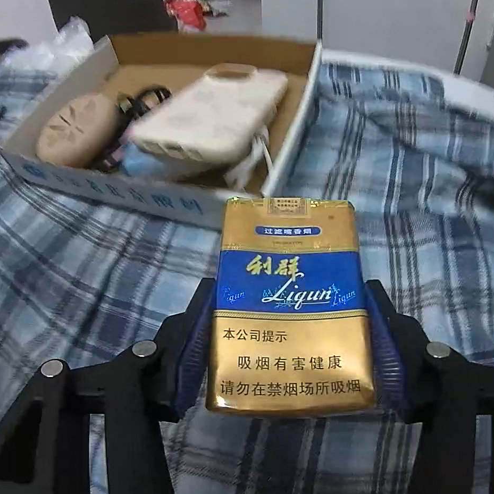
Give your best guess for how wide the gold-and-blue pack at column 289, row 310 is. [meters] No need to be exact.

Probably around 0.05 metres.

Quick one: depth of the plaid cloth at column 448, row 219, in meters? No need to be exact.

Looks like 0.20 metres.

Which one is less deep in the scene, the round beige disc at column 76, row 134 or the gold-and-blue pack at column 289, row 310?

The closer one is the gold-and-blue pack.

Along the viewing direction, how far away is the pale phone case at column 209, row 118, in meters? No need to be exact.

Looks like 0.20 metres.

